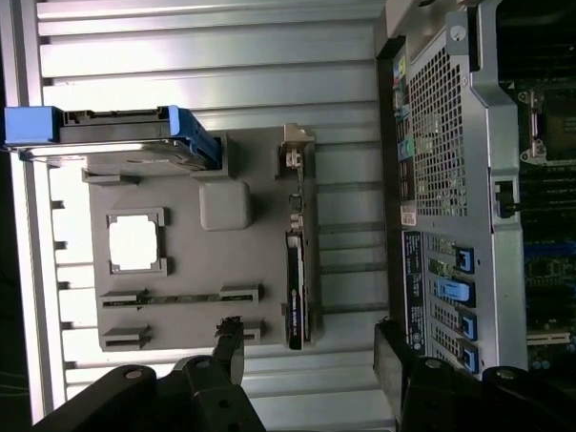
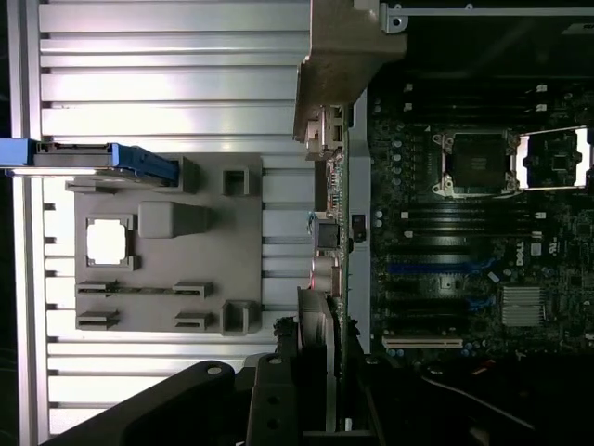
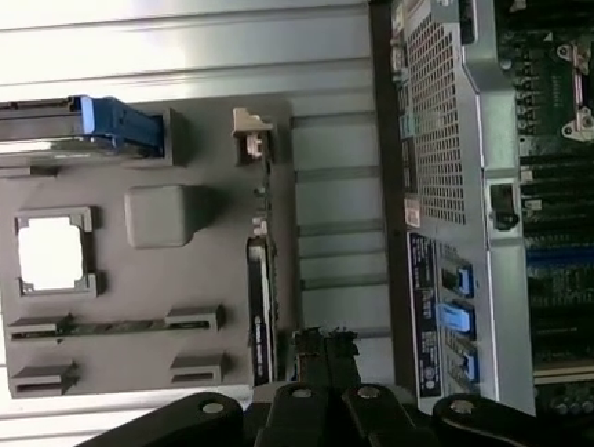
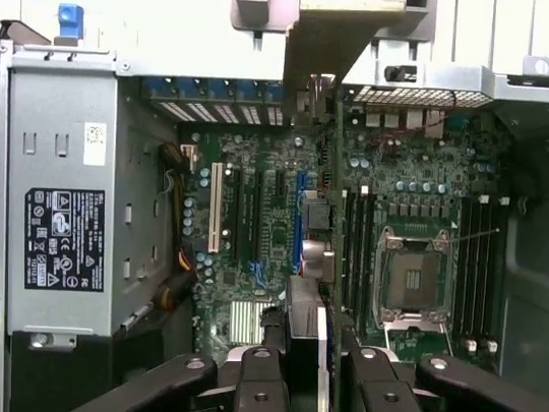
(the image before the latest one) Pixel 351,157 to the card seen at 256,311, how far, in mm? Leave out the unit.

139

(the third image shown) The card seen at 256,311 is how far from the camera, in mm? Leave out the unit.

324

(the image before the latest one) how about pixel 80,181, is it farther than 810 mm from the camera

No

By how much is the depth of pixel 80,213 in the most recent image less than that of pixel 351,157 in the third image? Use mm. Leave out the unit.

145

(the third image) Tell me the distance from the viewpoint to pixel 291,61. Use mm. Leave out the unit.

390

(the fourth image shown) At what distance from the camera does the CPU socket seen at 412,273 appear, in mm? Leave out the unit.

393

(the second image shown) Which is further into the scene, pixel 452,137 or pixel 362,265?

pixel 452,137

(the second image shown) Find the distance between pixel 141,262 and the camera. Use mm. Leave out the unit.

425

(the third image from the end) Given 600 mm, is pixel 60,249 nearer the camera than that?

Yes

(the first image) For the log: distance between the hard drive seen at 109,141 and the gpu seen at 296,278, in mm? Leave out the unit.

160

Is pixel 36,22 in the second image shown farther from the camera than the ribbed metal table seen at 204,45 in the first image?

Yes

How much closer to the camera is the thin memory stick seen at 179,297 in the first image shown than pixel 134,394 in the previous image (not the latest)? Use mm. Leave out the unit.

55

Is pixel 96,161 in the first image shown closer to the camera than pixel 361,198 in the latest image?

Yes

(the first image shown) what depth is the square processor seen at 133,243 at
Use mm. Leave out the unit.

345

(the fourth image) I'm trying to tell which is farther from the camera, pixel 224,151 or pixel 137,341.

pixel 224,151

